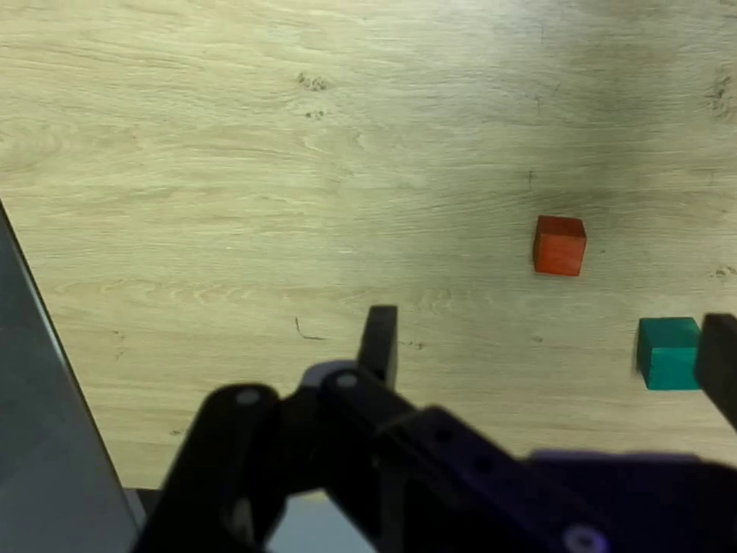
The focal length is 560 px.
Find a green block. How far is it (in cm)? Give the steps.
Location: (667, 335)
Edges: (668, 318), (668, 389)
Apparent span = 389 - 318 = 71 px
Real span ≈ 6.8 cm
Distance = focal length * real span / apparent span = 560 * 6.8 / 71 = 53.6 cm
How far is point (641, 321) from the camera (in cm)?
55.4
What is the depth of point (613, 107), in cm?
45.8
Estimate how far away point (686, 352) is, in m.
0.512
